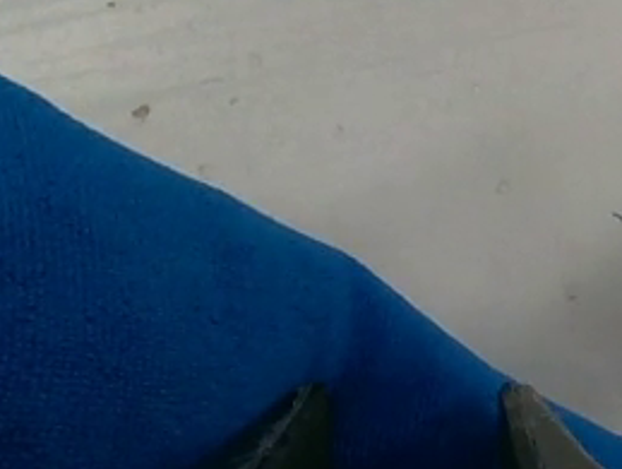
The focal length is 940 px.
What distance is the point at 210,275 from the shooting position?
5.09 inches

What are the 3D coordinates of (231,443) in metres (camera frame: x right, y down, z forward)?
(-0.010, 0.027, 0.123)

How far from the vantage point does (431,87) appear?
8.73 inches

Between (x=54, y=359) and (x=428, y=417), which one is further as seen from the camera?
(x=428, y=417)

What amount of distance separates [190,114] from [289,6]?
0.113ft

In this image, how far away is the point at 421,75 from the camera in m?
0.220

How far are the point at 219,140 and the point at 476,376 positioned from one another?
0.230 feet

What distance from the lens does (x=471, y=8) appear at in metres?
0.232

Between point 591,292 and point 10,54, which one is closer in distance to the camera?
point 10,54

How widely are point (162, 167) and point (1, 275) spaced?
0.034 metres

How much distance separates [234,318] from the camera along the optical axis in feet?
0.426

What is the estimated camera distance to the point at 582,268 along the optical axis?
245 mm

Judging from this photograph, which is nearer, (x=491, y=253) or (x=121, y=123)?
(x=121, y=123)

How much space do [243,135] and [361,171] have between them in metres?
0.029

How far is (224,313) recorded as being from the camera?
12.9 cm

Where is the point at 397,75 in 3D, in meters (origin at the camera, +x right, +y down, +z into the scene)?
(0.020, -0.037, 0.216)

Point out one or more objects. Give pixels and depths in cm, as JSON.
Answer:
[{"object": "blue towel", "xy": [44, 313], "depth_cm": 10.9}]

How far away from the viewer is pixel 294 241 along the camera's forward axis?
0.145 meters
